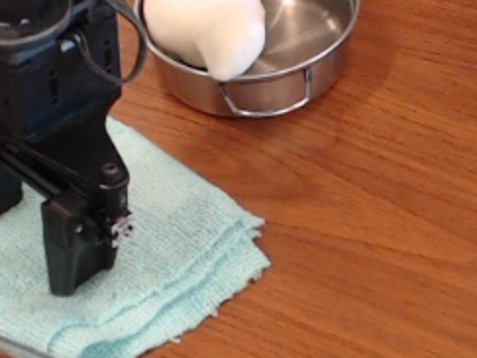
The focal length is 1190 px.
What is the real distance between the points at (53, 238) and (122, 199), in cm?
2.7
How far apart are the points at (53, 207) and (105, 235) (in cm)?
2.0
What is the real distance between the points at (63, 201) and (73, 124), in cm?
2.8
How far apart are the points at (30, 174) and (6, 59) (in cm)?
5.5
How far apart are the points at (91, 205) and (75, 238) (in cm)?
1.3
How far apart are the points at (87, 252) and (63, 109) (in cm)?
5.5
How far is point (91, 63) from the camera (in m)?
0.416
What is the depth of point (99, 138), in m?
0.412
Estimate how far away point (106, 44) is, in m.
0.417
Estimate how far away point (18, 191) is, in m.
0.477
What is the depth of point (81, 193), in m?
0.407
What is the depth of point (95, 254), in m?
0.441
